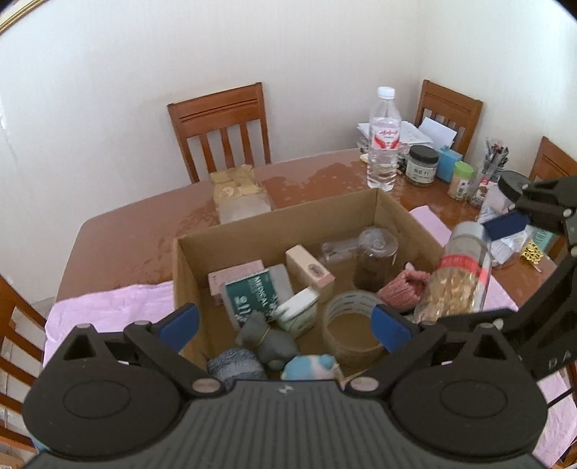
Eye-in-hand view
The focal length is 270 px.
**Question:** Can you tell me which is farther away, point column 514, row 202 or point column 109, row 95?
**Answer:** point column 109, row 95

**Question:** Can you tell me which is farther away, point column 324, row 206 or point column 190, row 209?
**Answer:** point column 190, row 209

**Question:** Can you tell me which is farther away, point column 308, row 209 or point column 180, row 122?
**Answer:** point column 180, row 122

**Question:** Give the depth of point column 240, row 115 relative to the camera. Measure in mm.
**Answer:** roughly 965 millimetres

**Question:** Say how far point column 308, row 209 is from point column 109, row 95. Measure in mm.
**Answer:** roughly 969 millimetres

